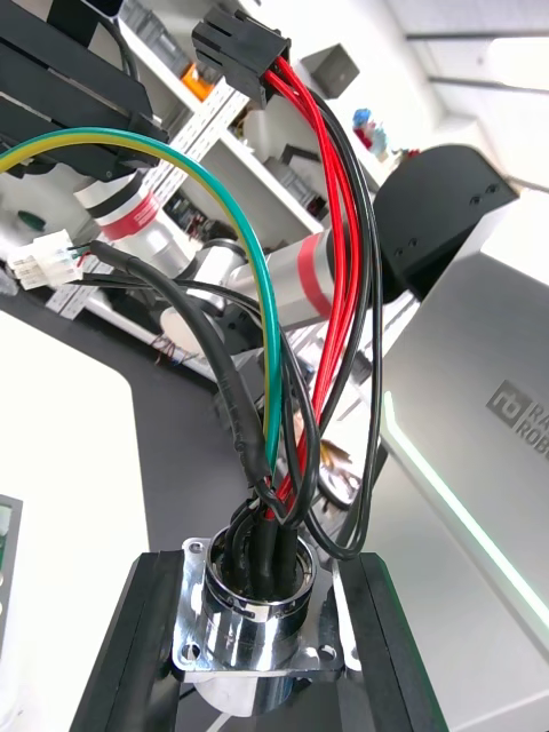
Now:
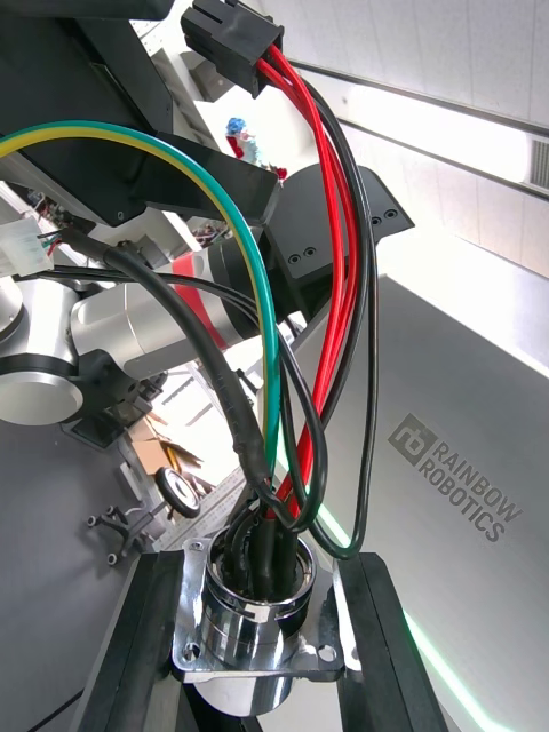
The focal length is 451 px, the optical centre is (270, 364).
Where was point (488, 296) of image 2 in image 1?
out of view
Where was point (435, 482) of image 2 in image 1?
[531, 441]
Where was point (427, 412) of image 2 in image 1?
[521, 377]
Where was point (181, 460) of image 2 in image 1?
[333, 455]
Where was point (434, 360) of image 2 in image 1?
[527, 327]
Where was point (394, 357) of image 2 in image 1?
[489, 328]
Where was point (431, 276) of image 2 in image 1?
[528, 246]
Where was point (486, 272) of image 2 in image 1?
out of view
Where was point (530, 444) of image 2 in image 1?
out of view
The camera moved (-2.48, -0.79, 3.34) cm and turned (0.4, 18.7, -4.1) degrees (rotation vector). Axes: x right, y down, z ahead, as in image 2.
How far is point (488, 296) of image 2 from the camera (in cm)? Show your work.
Same point in image 1: out of view, so can't triangulate
Depth by eye ≈ 21.0 cm
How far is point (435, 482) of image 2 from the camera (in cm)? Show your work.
Same point in image 1: (531, 441)
Lens distortion: small
Corrected for the turn = (531, 441) rotated by (-0.4, -18.7, 4.1) degrees = (356, 447)
Shift in x = 356 - 435 = -79 px
Pixels from centre = 356 - 270 = 86 px
Depth = (focal length · move right - pixels from centre · move ahead) / shift = (451 · (-2.48) - 86 · 3.34) / (-79) = (-1118.48 - 287.24) / (-79) = -1405.72 / (-79) = 17.8 cm
